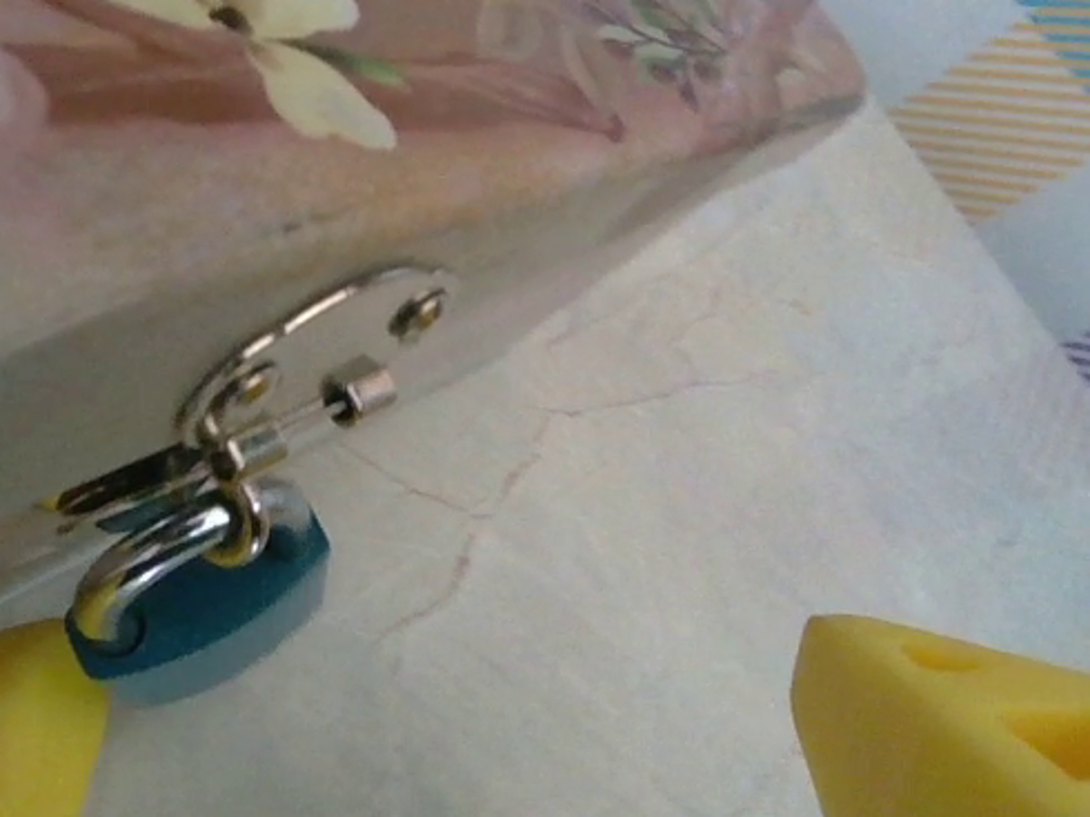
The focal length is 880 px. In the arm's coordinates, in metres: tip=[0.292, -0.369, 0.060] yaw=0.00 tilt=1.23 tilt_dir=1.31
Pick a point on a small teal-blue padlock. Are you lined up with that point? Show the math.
Small teal-blue padlock: pixel (199, 597)
Where the gripper would land, going straight down: (275, 745)
Error right in the picture: about -0.026 m
Error up in the picture: about 0.003 m
Picture right, in the arm's axes = (cos(yaw), sin(yaw)) = (cos(0.00), sin(0.00)) = (1.000, 0.000)
Picture up, in the arm's axes = (-sin(yaw), cos(yaw)) = (0.000, 1.000)
Move = error right * picture right + error up * picture up = -0.026 * (1.000, 0.000) + 0.003 * (0.000, 1.000) = (-0.026, 0.003) m
Goal = tip + move = (0.292, -0.369) + (-0.026, 0.003) = (0.266, -0.366) m
Distance to move = sqrt((-0.026)^2 + 0.003^2) = 0.026 m
Lined up (within 0.02 m)? 0.026 >= 0.02, so no
